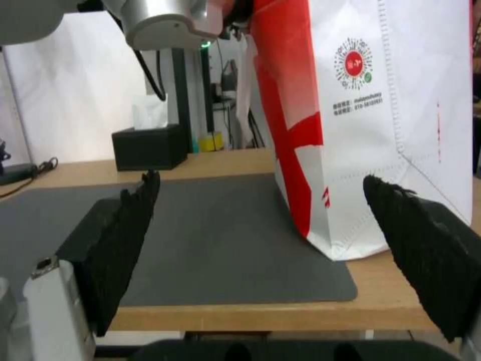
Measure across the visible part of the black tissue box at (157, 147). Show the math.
Physical size ≈ 22.9 cm
Edge pixels: (114, 151), (186, 145)
Apparent size = √((186 − 114)² + (151 − 145)²) = 72 px
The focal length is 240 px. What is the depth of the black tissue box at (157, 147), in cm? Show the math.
Depth = focal length × physical size / apparent size = 240 × 22.9 / 72 = 76.3 cm
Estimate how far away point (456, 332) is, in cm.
7.9
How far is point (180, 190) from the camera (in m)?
0.61
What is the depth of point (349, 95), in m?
0.30
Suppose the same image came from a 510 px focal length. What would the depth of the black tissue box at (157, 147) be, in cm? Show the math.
Depth = focal length × physical size / apparent size = 510 × 22.9 / 72 = 162.2 cm
